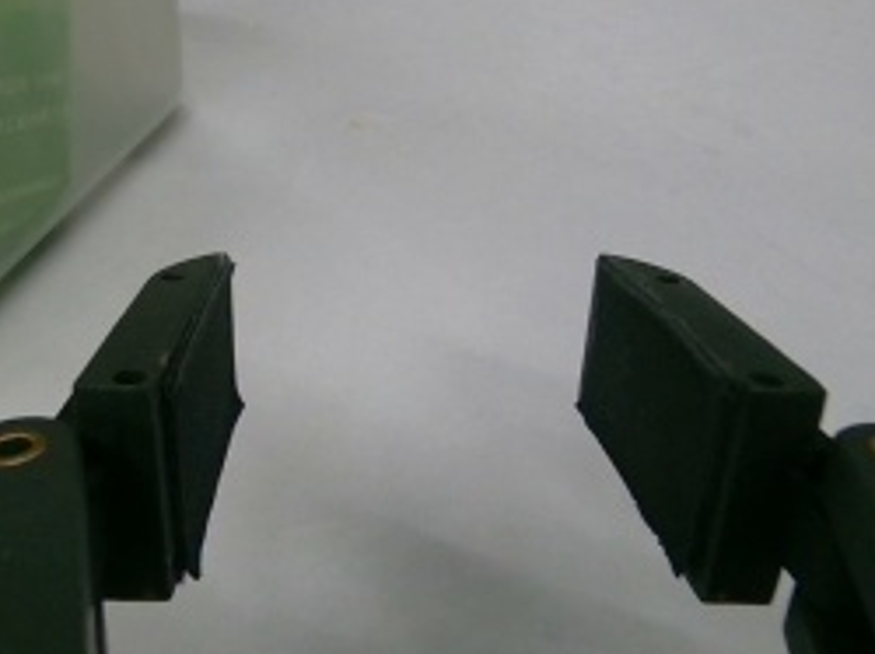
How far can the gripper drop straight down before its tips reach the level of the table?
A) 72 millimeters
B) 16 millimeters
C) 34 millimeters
C) 34 millimeters
